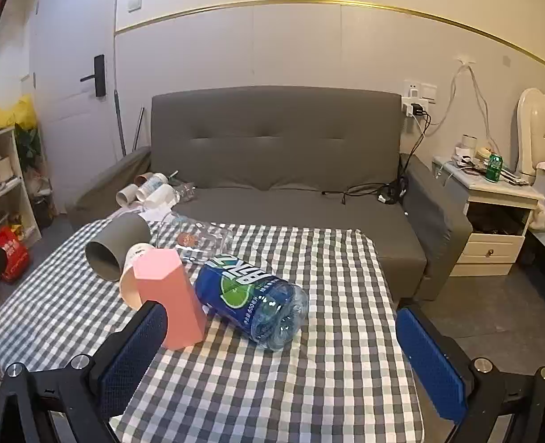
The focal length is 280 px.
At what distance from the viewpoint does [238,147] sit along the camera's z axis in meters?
1.18

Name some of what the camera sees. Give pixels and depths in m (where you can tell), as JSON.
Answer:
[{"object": "pink faceted cup", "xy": [170, 299], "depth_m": 0.236}, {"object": "white cup", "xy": [128, 274], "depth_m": 0.283}, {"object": "blue-labelled water bottle", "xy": [254, 298]}, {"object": "table", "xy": [283, 394], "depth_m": 0.216}, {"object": "nightstand", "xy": [493, 211], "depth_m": 0.988}]

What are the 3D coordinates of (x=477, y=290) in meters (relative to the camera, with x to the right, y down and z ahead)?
(0.935, 0.313, 0.970)

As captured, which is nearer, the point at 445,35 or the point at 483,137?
the point at 445,35

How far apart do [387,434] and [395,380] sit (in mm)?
60

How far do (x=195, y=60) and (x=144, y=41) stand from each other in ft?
1.13

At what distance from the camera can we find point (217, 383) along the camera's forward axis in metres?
0.23

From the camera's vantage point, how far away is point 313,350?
0.26m

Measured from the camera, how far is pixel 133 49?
1132 millimetres

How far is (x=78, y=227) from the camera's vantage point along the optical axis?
87.4 cm

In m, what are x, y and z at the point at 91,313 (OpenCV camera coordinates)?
(-0.245, 0.122, 0.298)

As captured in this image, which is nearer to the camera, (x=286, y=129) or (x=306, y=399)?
(x=306, y=399)

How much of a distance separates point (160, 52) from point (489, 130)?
175.2 cm

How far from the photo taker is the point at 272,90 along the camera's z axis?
1092 millimetres

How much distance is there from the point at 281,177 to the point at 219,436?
1070mm

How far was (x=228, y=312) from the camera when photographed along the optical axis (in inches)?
10.04

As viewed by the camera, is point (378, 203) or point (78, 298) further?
point (378, 203)

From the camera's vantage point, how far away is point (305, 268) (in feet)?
1.28
